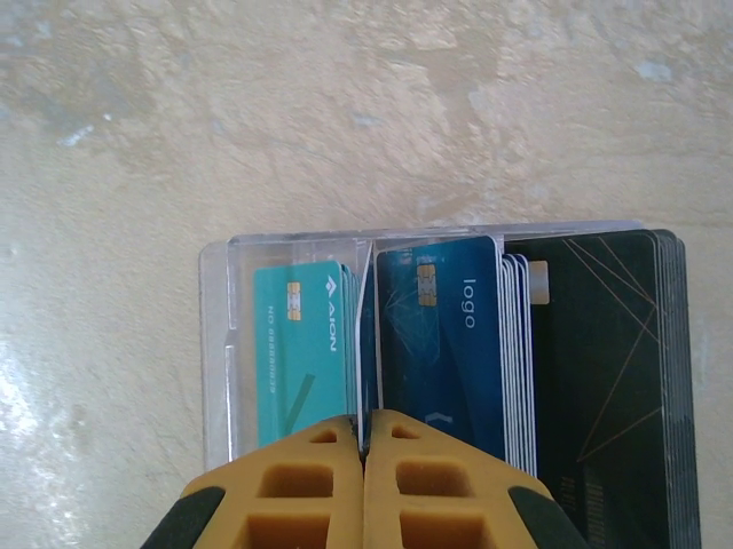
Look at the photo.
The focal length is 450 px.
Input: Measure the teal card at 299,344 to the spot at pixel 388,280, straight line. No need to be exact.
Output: 3 cm
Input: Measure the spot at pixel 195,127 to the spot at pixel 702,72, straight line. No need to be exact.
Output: 20 cm
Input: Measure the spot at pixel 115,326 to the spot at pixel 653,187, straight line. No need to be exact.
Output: 21 cm
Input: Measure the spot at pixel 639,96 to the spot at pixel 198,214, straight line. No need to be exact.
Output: 18 cm
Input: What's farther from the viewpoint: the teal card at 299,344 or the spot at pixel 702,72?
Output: the spot at pixel 702,72
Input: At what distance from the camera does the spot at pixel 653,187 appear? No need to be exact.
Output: 18 cm
